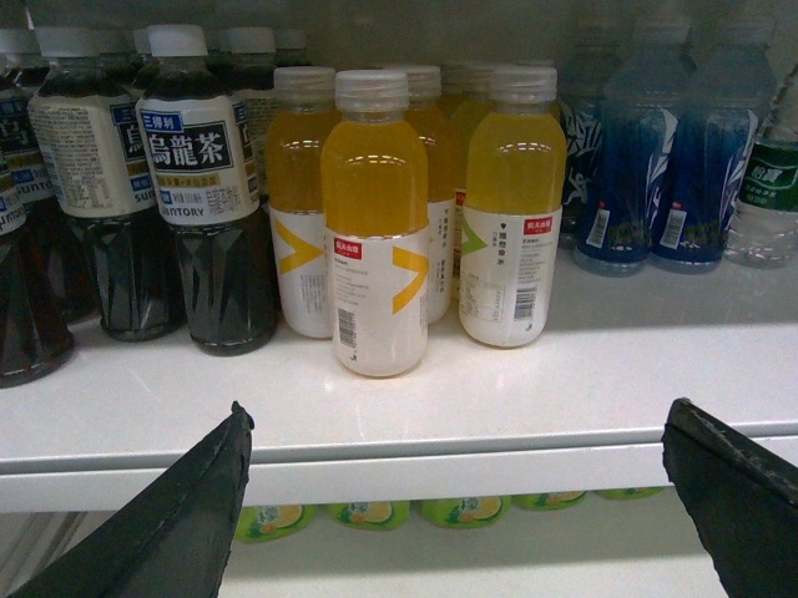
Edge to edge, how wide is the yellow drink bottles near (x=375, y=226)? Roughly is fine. approx. 0.06 m
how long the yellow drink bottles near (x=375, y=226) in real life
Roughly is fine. approx. 0.18 m
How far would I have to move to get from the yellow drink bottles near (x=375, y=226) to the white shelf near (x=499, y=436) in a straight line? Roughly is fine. approx. 0.14 m
